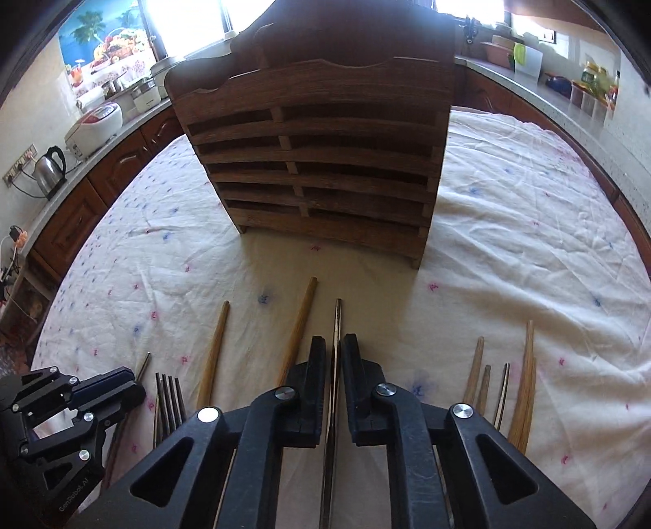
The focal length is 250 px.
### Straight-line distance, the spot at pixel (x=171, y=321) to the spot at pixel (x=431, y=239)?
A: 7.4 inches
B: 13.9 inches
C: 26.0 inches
A: 7.4 inches

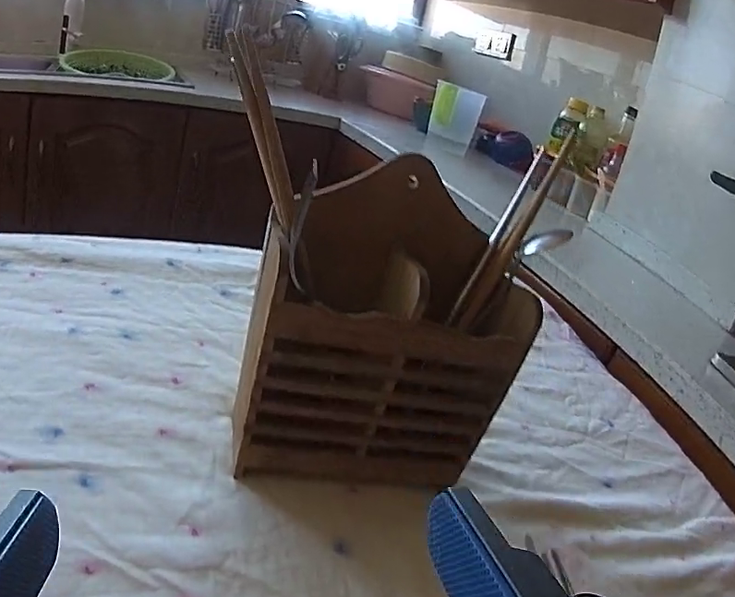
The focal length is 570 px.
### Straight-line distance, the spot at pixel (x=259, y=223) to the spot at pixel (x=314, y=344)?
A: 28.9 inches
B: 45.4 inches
B: 45.4 inches

